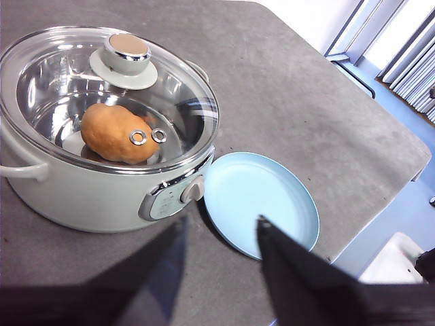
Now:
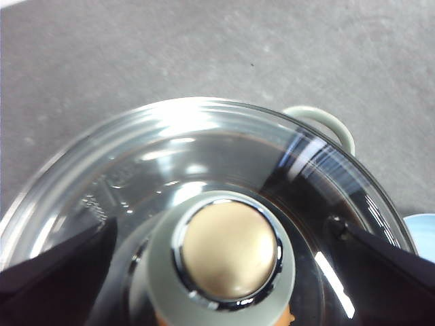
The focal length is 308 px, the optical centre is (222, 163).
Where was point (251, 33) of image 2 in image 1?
[175, 52]
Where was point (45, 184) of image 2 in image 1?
[39, 36]
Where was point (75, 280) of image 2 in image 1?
on the gripper
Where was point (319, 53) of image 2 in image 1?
[217, 74]
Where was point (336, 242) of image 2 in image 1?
on the gripper
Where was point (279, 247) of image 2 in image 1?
[149, 55]
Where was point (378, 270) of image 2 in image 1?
on the gripper
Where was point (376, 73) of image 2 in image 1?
[250, 93]
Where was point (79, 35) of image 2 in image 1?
[56, 18]
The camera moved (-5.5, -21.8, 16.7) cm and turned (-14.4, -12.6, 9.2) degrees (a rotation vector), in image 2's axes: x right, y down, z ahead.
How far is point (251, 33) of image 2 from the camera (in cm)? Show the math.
Same point in image 1: (175, 52)
Lens distortion: small
With the camera's turn undone = (175, 52) rotated by (14.4, 12.6, -9.2) degrees = (216, -39)
Parallax in y = -39 - 33 = -72 px
Pixels from centre = -39 - 163 = -202 px
Depth = (focal length * move down - pixels from centre * move ahead) / parallax = (308 * (-21.8) - (-202) * 16.7) / (-72) = (-6714.4 - (-3373.4)) / (-72) = -3341 / (-72) = 46.4 cm
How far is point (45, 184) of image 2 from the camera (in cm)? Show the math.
Same point in image 1: (39, 36)
Lens distortion: small
With the camera's turn undone = (39, 36) rotated by (14.4, 12.6, -9.2) degrees = (81, -17)
Parallax in y = -17 - 184 = -201 px
Pixels from centre = -17 - 163 = -180 px
Depth = (focal length * move down - pixels from centre * move ahead) / parallax = (308 * (-21.8) - (-180) * 16.7) / (-201) = (-6714.4 - (-3006)) / (-201) = -3708.4 / (-201) = 18.4 cm
